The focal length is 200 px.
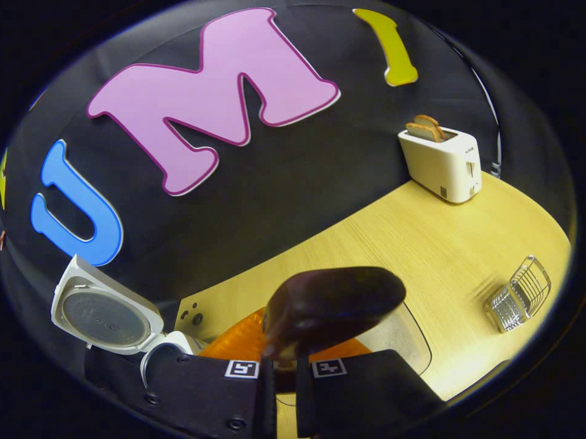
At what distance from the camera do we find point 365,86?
28.9 cm

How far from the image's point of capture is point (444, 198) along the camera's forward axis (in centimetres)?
38.1

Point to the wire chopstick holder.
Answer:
(520,296)

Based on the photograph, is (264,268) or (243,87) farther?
(264,268)

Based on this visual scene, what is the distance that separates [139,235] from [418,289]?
576 millimetres

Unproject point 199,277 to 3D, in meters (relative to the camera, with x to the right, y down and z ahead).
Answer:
(-0.268, 0.190, 0.505)

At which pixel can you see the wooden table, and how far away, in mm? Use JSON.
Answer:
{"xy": [434, 244], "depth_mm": 337}

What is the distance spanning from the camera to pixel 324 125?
33.2cm

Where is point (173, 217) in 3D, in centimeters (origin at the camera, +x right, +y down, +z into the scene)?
(-23.8, -0.5, 34.3)

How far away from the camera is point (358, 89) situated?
292 millimetres

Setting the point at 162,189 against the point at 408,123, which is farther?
the point at 408,123

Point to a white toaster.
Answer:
(444, 161)

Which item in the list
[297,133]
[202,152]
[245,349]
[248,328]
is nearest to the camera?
[245,349]

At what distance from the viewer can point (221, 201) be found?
0.37m

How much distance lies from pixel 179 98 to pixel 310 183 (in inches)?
12.57

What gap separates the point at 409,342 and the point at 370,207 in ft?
1.35

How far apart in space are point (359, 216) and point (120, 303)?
0.60 metres

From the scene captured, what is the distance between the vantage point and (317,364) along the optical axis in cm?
6.2

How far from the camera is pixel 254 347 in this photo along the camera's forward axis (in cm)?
7.9

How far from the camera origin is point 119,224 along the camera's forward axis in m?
0.29
